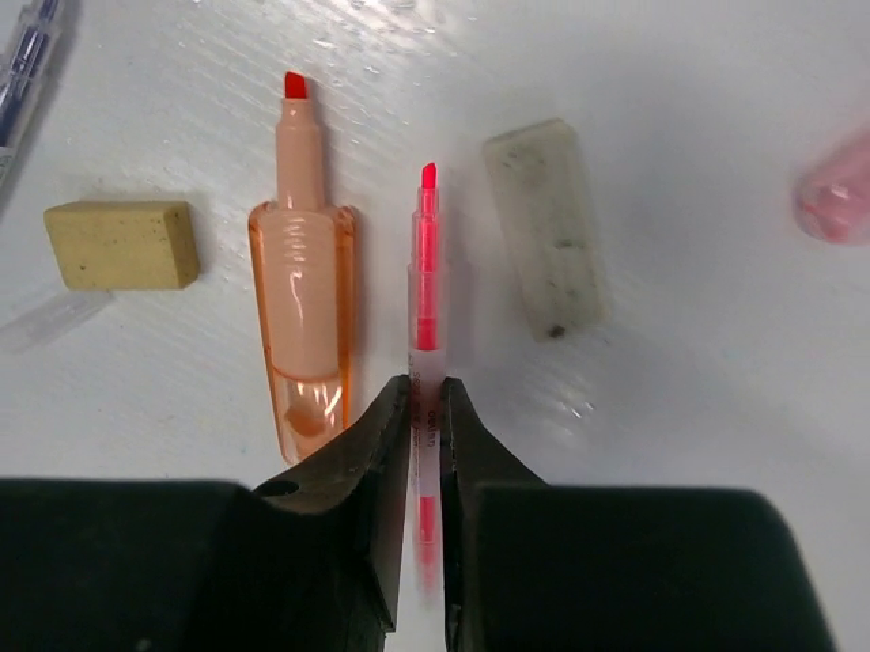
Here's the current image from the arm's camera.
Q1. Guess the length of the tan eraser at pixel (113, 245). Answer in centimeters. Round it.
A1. 4 cm.

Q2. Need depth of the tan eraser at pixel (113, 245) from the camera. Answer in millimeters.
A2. 136 mm.

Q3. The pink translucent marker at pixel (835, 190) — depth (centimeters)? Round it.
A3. 13 cm.

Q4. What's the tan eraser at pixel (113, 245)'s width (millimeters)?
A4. 22 mm.

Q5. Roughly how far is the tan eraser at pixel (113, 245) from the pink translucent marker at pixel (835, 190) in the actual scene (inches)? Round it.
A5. 7 in.

